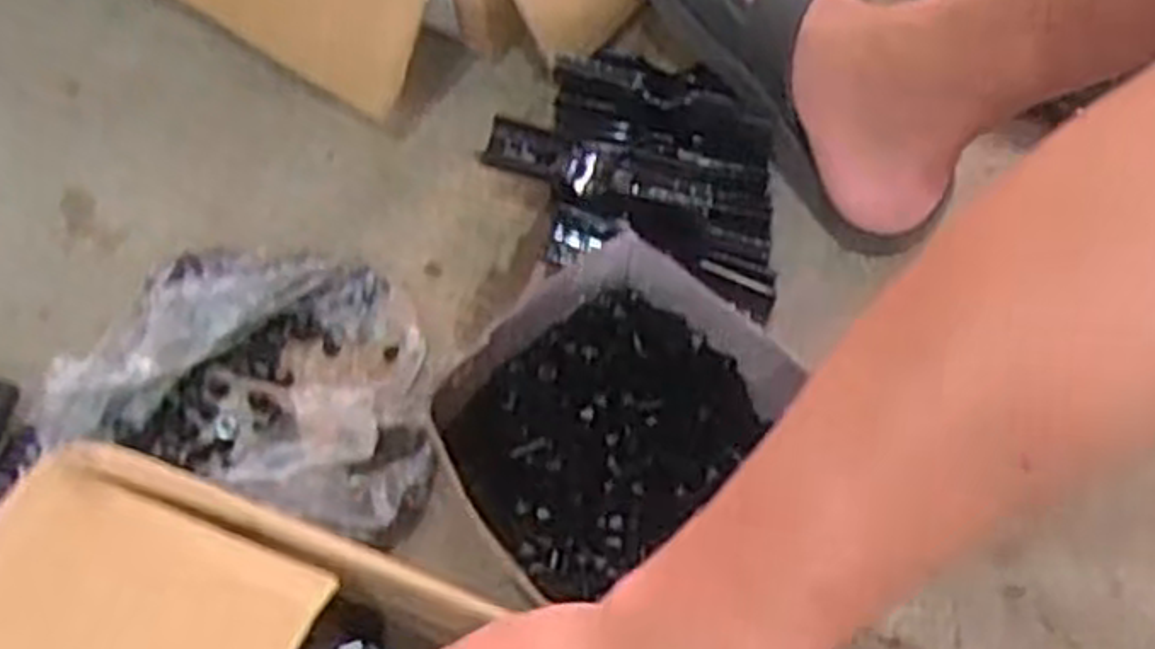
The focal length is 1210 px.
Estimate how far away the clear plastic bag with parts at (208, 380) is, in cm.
63.2
